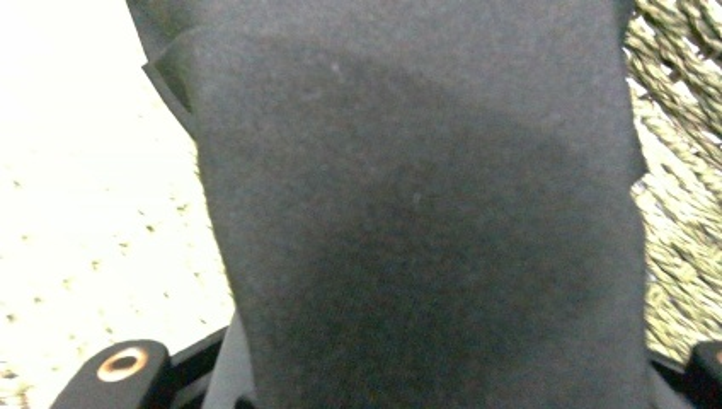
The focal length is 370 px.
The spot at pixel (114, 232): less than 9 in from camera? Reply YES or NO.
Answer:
YES.
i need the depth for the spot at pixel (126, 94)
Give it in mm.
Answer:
I'd say 160 mm.
